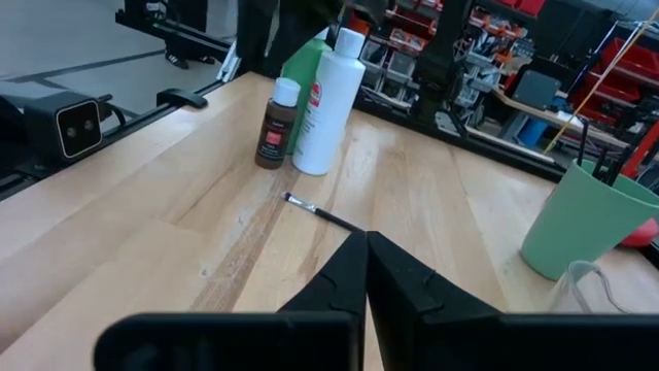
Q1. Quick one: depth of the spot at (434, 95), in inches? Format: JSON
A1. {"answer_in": 25.4}

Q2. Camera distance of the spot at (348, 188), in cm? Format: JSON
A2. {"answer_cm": 40.3}

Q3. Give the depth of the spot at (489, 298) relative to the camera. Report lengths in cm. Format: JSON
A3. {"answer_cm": 31.6}

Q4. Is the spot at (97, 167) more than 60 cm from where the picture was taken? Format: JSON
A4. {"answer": false}

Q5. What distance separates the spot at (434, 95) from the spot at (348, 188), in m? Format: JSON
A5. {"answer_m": 0.350}

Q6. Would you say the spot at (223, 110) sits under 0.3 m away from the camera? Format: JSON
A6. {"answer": false}

